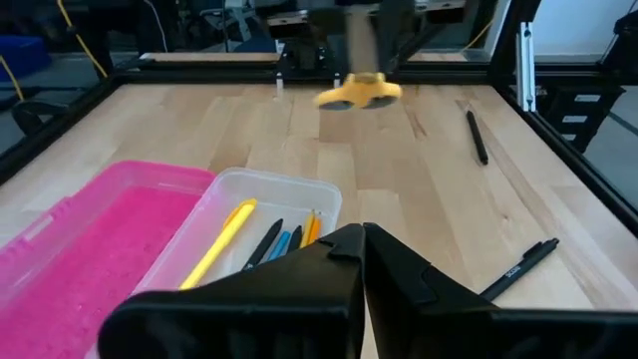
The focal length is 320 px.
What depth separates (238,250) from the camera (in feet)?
1.027

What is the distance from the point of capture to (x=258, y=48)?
1684 millimetres

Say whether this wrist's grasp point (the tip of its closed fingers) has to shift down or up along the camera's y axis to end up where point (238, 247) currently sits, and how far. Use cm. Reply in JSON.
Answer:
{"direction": "down", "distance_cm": 4.5}

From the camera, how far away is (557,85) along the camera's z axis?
604 millimetres

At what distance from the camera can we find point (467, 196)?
0.374 metres

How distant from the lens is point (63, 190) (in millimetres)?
381

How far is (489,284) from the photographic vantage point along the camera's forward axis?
286 millimetres

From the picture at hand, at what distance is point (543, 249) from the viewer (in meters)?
0.308

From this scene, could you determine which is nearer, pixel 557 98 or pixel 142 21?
pixel 557 98

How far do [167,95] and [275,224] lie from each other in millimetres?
399

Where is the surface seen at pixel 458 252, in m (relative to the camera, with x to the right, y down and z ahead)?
(0.133, 0.068, 0.313)

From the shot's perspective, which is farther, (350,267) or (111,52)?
(111,52)

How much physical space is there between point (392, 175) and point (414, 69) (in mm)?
324

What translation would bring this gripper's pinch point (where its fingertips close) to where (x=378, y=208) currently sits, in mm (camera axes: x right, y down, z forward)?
(53, 10, 250)

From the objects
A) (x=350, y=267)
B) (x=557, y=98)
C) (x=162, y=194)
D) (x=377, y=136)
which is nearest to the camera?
(x=350, y=267)

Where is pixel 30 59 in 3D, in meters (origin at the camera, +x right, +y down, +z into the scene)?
(-2.558, -1.083, 2.804)

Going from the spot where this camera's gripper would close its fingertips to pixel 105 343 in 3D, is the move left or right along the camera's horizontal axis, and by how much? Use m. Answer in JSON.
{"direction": "left", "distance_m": 0.035}

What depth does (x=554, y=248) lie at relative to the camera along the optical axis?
0.314 metres

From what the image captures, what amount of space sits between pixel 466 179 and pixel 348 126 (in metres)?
0.189

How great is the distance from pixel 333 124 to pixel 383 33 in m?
0.245

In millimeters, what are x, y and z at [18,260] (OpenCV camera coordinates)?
(-268, 69, 282)

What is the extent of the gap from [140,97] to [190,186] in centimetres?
31.3

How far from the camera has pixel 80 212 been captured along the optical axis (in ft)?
1.094

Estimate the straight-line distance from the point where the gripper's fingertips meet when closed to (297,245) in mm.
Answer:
212

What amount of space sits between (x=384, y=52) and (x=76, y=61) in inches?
153.27

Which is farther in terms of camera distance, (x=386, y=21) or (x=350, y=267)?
(x=386, y=21)

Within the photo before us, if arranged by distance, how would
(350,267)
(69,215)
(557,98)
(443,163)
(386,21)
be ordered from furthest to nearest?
(557,98)
(443,163)
(69,215)
(386,21)
(350,267)
